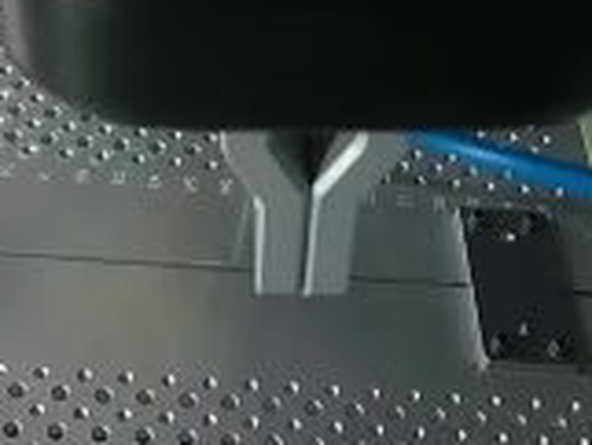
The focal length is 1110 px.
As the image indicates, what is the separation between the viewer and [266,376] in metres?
0.540

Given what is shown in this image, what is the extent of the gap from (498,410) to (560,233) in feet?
0.405

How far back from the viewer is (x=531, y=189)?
2.125 ft

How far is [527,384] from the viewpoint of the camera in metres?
0.565

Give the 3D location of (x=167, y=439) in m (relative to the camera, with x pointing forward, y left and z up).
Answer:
(0.510, 0.059, -0.100)

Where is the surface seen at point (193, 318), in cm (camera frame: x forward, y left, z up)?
(55.4, 5.1, -4.8)

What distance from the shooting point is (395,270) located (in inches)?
23.41

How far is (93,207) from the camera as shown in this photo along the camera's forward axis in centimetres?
58.6

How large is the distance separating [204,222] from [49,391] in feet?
0.422

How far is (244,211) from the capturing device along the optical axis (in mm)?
602

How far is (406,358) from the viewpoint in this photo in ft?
1.842

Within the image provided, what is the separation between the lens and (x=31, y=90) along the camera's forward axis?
0.631 meters

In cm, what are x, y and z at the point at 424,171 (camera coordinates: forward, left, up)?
(64.3, -7.3, 2.9)

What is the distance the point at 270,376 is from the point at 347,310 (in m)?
0.059

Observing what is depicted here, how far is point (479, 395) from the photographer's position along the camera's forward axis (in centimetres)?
55.6
